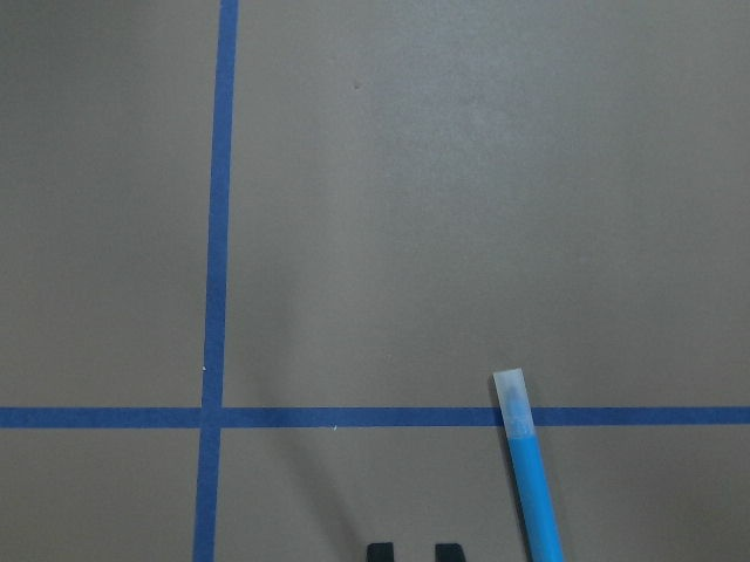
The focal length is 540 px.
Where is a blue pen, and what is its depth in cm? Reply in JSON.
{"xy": [509, 381], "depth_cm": 28.8}
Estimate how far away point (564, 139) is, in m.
0.328
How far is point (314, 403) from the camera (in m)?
0.284
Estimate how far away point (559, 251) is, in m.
0.316
